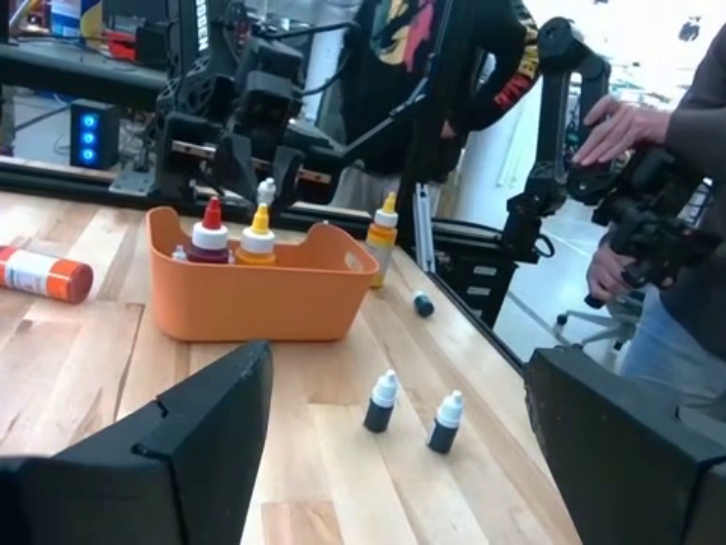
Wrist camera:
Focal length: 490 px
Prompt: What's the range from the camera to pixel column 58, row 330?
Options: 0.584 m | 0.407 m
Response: 0.407 m

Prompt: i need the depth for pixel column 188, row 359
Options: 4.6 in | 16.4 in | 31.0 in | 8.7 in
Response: 16.4 in

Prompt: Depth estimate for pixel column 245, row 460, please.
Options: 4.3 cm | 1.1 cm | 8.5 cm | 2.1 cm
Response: 8.5 cm

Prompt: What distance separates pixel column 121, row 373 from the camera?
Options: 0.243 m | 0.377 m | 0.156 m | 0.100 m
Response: 0.377 m

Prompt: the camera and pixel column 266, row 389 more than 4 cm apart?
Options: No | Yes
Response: Yes

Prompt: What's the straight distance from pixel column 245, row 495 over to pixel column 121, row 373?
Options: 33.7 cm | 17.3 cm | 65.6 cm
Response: 33.7 cm

